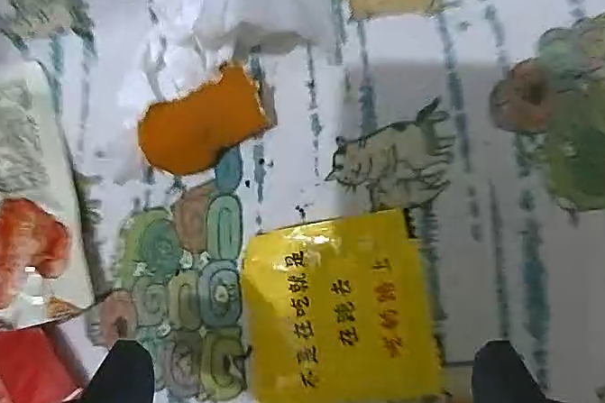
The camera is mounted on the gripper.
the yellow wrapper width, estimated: 0.059 m.
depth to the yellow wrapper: 0.171 m.
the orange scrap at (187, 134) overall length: 0.044 m.
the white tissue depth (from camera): 0.174 m.
